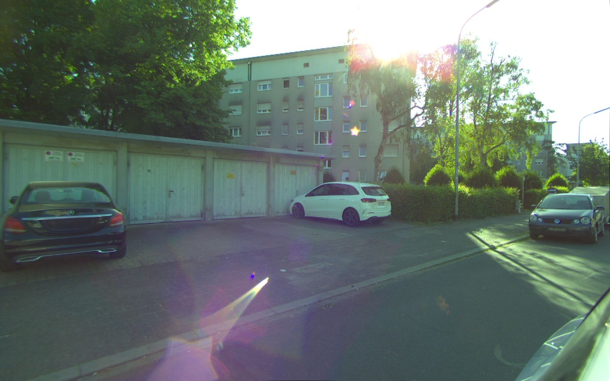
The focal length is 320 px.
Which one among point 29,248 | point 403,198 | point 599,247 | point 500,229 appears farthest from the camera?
point 403,198

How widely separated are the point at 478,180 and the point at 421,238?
12.6m

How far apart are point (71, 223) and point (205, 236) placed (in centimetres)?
394

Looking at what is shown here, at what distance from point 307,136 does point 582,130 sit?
26871 mm

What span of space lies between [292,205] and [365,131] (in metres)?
23.2

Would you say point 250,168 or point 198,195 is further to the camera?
point 250,168

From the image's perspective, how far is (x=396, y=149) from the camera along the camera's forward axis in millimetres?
33482

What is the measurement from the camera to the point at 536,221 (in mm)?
9867

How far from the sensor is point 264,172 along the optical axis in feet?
43.9

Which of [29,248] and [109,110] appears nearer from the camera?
[29,248]

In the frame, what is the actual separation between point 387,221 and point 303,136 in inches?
1008

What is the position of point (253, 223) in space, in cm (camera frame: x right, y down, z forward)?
(-170, 124, 1121)

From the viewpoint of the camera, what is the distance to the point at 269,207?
13.5 meters

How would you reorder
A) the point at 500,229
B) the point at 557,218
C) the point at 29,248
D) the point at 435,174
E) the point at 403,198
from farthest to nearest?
the point at 435,174 → the point at 403,198 → the point at 500,229 → the point at 557,218 → the point at 29,248

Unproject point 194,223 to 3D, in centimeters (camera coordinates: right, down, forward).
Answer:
(-359, 119, 1061)

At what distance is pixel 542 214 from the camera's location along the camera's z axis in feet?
32.1

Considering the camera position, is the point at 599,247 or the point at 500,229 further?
the point at 500,229

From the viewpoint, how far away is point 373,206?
1076 cm

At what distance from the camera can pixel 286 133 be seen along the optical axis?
122ft

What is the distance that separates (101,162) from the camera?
31.6 ft

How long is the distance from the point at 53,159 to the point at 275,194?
7.60 m

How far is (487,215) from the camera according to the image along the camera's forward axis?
50.4 ft

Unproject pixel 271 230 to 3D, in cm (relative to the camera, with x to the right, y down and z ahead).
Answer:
(-92, 130, 966)
